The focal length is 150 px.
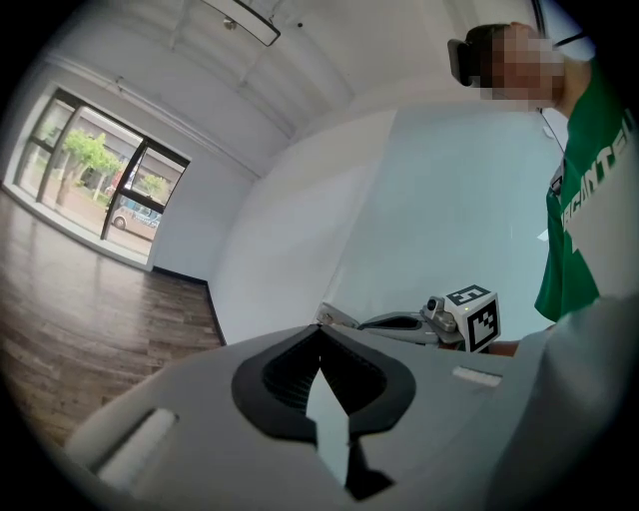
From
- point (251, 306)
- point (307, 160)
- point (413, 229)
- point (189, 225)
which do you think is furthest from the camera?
point (189, 225)

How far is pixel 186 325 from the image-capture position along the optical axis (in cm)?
117.7

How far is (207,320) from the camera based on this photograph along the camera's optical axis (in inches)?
57.41

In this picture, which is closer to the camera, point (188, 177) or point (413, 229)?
point (413, 229)

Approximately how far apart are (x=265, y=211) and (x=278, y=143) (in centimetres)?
188.5

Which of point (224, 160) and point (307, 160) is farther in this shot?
point (224, 160)

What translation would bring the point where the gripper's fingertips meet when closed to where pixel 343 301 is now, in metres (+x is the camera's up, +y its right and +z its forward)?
(-0.135, 0.080, 0.424)

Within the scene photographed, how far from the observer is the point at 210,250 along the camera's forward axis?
2.217 m

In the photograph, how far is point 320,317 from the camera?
1.747 feet

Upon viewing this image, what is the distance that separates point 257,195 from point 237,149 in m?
1.012

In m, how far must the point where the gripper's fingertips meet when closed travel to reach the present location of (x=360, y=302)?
0.423

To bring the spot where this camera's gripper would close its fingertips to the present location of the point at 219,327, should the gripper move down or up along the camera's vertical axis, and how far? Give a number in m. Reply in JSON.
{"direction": "down", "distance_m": 0.776}

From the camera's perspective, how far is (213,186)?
203.5 centimetres

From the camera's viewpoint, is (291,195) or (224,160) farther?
(224,160)

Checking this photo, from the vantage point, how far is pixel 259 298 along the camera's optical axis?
0.994m

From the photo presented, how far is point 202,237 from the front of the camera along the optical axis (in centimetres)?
209.1

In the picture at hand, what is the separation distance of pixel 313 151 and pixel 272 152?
1.526 meters

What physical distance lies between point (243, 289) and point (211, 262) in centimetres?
158.8

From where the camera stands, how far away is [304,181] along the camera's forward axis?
4.077 feet

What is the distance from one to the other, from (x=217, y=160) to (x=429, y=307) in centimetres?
300.1

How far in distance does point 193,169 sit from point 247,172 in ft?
2.931

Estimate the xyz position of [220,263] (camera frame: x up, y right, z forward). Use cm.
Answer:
(-20.1, -151.9, 205.0)

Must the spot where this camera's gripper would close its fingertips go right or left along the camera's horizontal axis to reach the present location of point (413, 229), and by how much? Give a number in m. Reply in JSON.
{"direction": "right", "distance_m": 0.317}

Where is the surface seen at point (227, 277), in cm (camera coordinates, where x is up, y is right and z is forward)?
(-32.1, -109.7, 160.7)

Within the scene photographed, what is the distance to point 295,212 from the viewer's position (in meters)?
1.118

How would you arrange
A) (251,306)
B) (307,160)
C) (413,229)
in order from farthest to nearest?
(307,160), (251,306), (413,229)

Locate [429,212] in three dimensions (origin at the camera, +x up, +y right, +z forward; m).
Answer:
(0.137, 0.385, 0.455)
